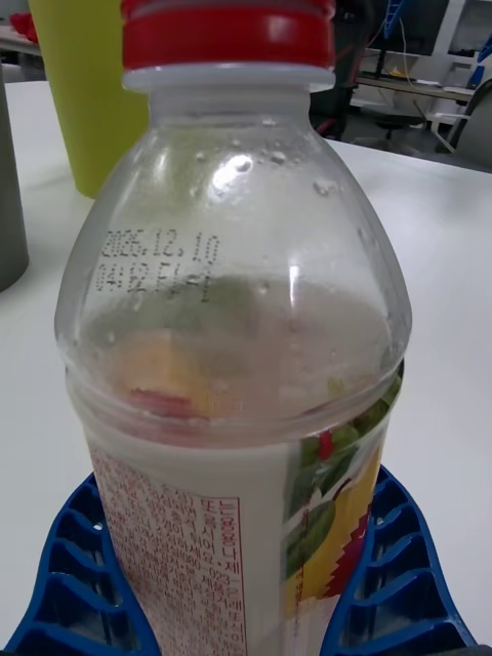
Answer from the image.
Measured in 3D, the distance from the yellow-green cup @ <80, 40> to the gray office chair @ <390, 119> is 340 centimeters.
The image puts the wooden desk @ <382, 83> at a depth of 277 centimeters.
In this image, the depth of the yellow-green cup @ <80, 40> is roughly 38 centimeters.
